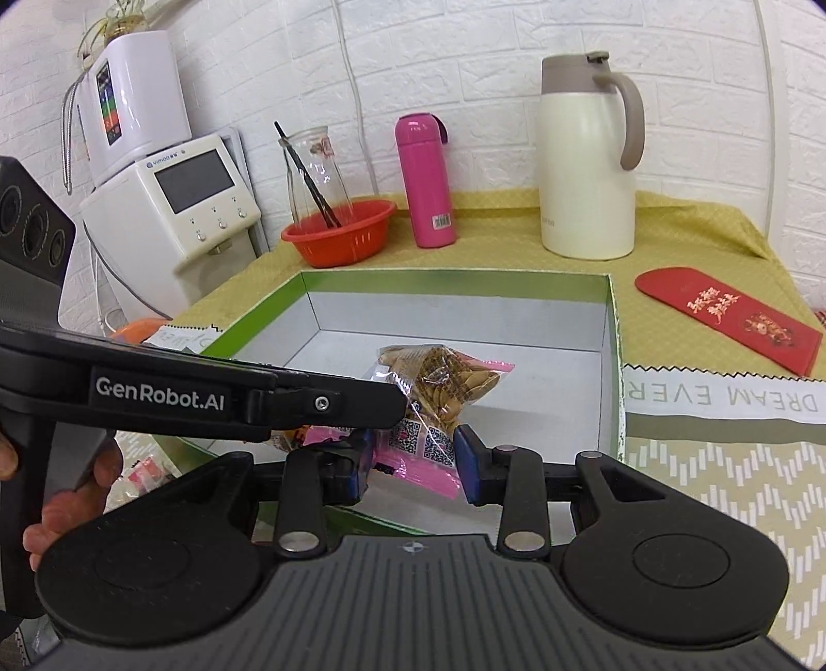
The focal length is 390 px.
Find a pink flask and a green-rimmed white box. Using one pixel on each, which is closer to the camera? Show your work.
Pink flask: at (426, 180), depth ~ 50.7 cm
Green-rimmed white box: at (454, 276), depth ~ 29.6 cm
Depths: 29.6 < 50.7
Answer: green-rimmed white box
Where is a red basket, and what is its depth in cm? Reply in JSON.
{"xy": [340, 232], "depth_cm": 49.7}
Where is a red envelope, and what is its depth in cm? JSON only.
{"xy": [728, 317], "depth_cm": 27.9}
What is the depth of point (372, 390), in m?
0.120
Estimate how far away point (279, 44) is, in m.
0.524
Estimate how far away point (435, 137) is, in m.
0.480
